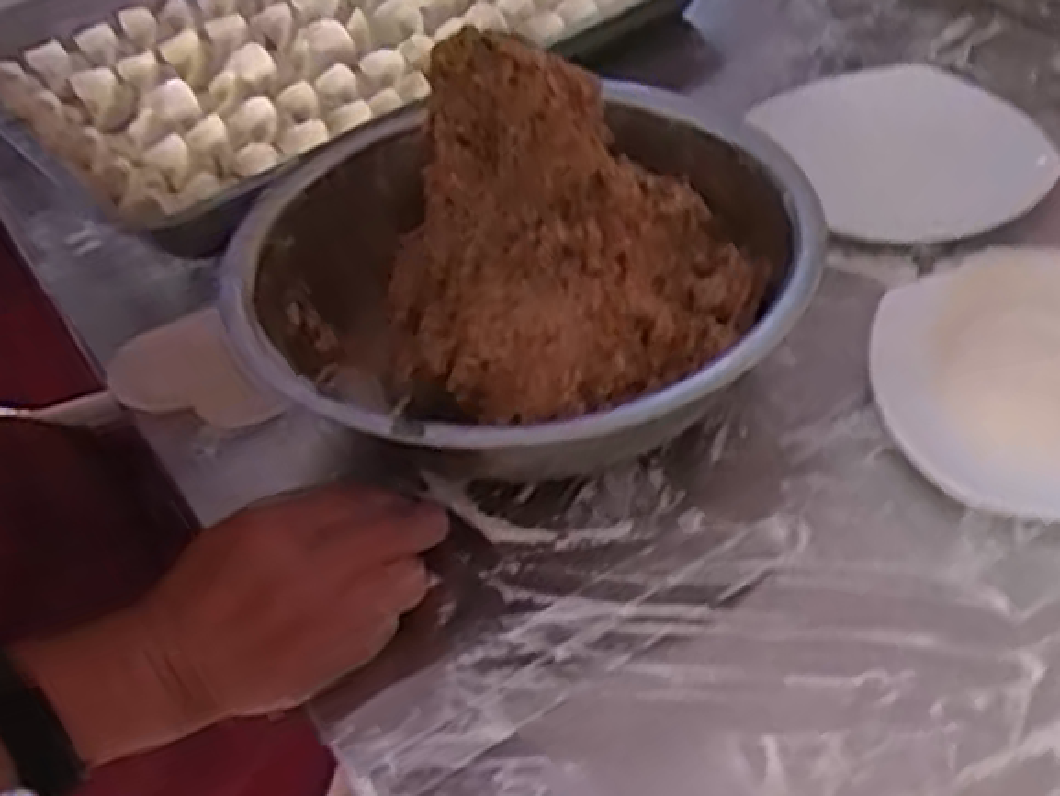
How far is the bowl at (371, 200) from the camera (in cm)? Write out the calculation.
Opposite edges: (218, 316), (828, 241)
True size ~ 30.4 cm
Size in pixels = sqrt((828 - 218)**2 + (316 - 241)**2) = 615 px
Focal length ~ 1100 px
Distance = focal length * true size / size in pixels = 1100 * 30.4 / 615 = 54.4 cm
